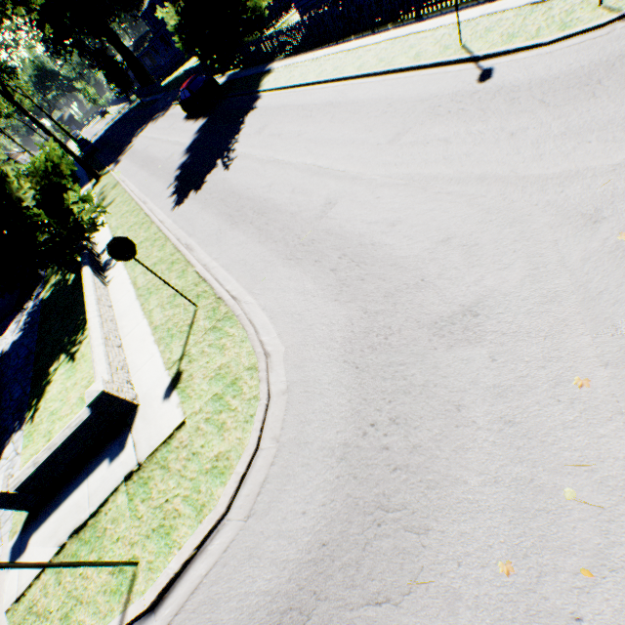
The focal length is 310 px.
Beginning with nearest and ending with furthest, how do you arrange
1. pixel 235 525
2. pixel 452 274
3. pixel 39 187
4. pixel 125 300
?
1. pixel 235 525
2. pixel 452 274
3. pixel 125 300
4. pixel 39 187

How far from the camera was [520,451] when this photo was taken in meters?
3.27

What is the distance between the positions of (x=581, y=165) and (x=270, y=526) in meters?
6.94

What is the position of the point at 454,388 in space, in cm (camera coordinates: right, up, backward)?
(178, -95, -392)

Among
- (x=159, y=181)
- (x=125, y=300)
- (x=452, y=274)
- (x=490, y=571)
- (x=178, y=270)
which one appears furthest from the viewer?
(x=159, y=181)

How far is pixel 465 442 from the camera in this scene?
3.54 m

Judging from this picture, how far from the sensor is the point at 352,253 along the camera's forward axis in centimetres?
624

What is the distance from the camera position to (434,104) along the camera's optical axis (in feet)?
26.0

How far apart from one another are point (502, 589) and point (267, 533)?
2.62m

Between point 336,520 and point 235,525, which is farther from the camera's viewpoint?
point 235,525

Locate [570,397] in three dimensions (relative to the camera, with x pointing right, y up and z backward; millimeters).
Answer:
(2741, -907, -3316)

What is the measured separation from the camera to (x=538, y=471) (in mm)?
3117

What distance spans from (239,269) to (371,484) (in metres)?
5.89

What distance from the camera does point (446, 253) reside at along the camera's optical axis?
5.13 meters

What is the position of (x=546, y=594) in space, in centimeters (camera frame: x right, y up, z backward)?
(199, -240, -266)

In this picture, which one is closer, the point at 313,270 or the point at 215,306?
the point at 313,270

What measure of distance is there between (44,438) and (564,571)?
10.4 meters

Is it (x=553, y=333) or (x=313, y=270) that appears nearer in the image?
(x=553, y=333)

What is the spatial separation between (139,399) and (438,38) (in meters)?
13.3

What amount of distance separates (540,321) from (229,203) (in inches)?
379

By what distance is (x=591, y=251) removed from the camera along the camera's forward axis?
4055 mm

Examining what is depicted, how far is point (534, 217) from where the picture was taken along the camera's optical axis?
473 centimetres

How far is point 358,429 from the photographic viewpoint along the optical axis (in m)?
4.21
